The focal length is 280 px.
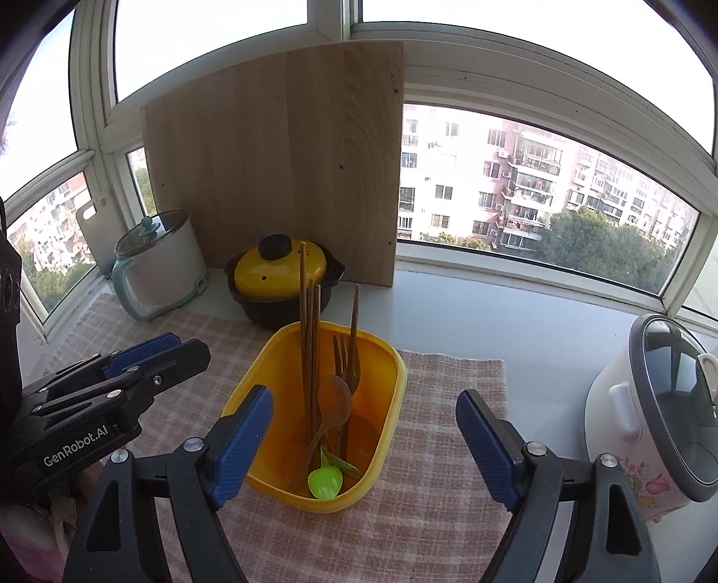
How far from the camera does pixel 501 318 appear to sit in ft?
1.427

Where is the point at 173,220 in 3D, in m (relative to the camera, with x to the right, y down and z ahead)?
(-0.347, -0.139, 0.436)

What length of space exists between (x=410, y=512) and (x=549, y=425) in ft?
0.699

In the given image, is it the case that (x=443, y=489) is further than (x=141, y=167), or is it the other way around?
(x=141, y=167)

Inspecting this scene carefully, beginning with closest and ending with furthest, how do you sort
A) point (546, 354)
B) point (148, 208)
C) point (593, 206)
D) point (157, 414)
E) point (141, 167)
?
point (157, 414) → point (546, 354) → point (593, 206) → point (141, 167) → point (148, 208)

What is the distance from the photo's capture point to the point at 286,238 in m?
0.399

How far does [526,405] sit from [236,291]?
1.439 feet

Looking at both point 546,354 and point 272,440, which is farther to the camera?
point 546,354

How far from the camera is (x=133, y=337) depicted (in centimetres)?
40.9

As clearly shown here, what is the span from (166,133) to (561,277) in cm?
87.8

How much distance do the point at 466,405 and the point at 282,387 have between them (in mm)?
186

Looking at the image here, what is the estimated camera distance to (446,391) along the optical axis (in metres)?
0.332

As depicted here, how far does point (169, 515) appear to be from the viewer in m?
0.192

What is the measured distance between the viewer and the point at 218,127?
0.391 meters

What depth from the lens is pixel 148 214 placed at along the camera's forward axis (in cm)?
68.9

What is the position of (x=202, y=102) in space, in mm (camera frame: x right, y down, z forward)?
(-279, -346, 364)

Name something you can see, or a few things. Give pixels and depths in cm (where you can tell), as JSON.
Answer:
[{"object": "white rice cooker", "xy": [666, 420]}, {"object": "yellow plastic container", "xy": [382, 434], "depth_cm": 16.4}, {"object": "green spoon", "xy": [326, 483], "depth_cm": 15.4}, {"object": "wooden spoon", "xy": [334, 402], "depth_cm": 21.9}, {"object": "wooden fork", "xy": [343, 361], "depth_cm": 23.8}]

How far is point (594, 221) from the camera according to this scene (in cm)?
41.8
